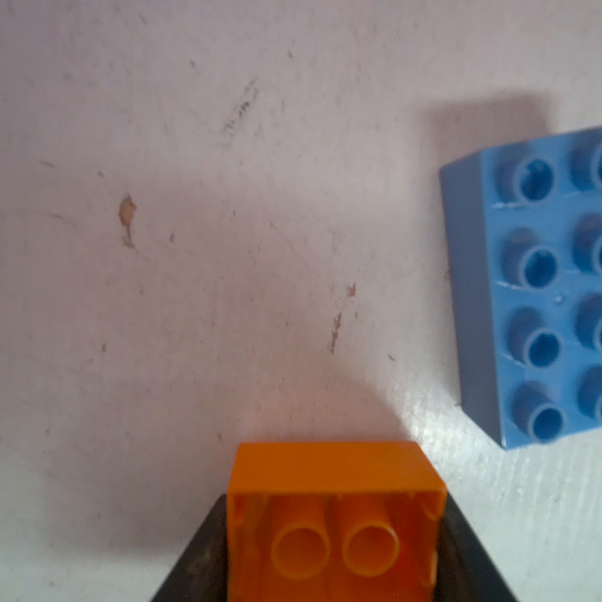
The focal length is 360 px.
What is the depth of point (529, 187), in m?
0.079
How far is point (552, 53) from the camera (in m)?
0.086
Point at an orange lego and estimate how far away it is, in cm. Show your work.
Position in the image: (330, 491)
Endpoints: (227, 534), (437, 532)
Apparent span = sqrt((437 - 227)^2 + (534 - 532)^2) = 210 px
Actual span ≈ 4.5 cm
Depth = focal length * actual span / apparent span = 360 * 4.5 / 210 = 7.7 cm
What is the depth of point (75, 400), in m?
0.091
